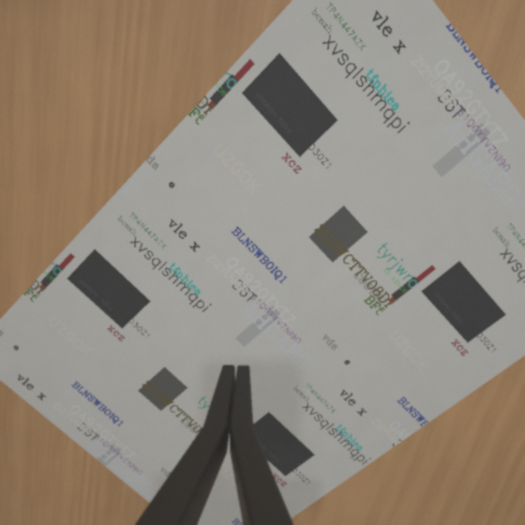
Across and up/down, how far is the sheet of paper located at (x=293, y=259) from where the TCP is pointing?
2.5 cm to the right / 1.8 cm up
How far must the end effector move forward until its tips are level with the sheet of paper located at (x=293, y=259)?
Approx. 8.1 cm
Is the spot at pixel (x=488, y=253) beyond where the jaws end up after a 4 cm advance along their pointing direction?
Yes
